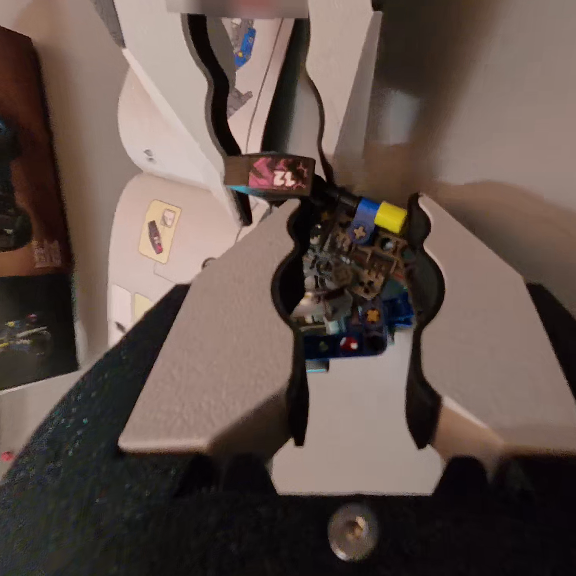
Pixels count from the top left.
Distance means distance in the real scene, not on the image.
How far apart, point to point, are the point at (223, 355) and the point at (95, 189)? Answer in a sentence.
The actual distance between the point at (223, 355) and the point at (95, 189) is close to 270 millimetres.
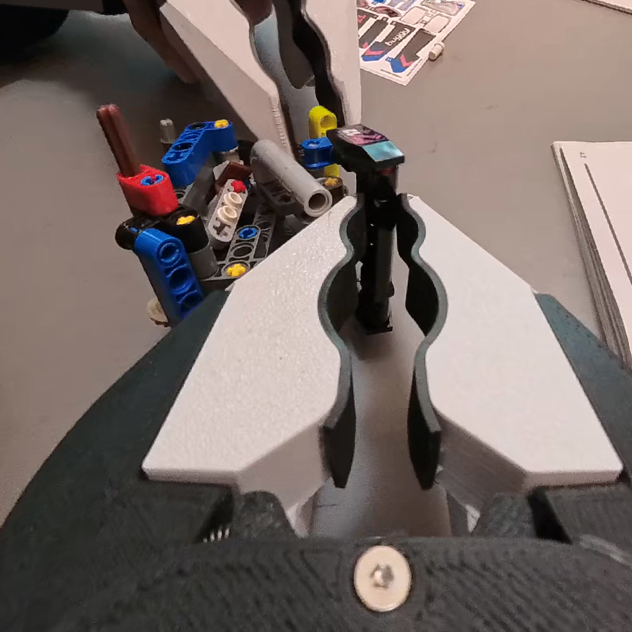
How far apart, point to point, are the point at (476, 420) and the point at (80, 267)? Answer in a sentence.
The actual distance between the point at (476, 420) and the point at (80, 267) is close to 186 millimetres.
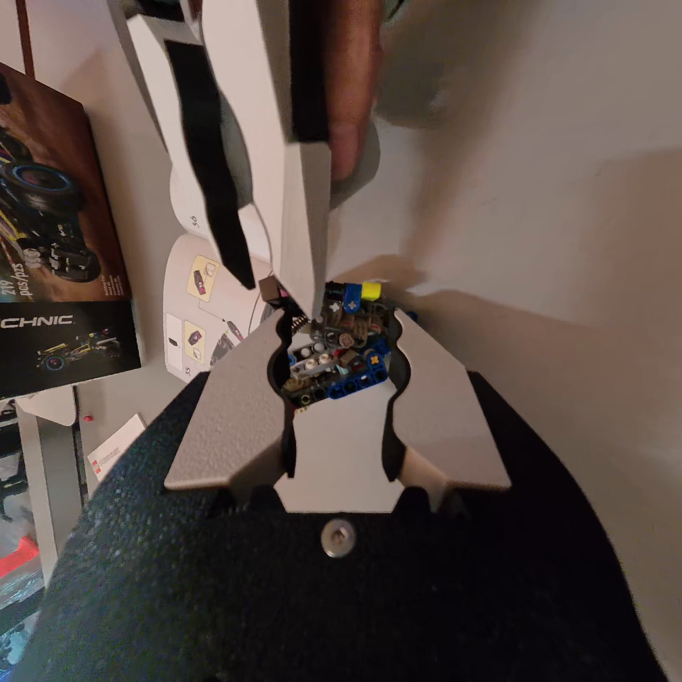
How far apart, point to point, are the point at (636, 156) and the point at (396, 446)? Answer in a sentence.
The actual distance between the point at (636, 156) and the point at (396, 446) is close to 172 millimetres.
